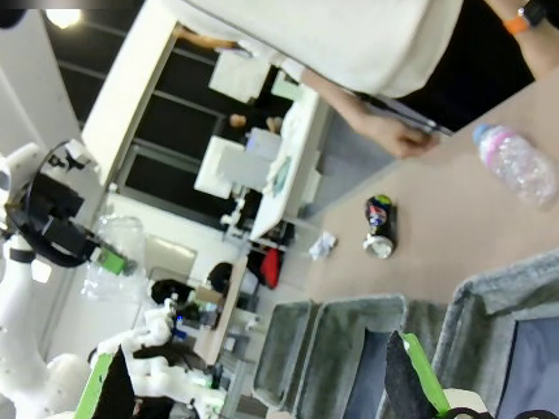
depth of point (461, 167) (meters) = 0.68
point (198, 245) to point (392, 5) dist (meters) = 5.97
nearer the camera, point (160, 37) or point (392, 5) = point (392, 5)
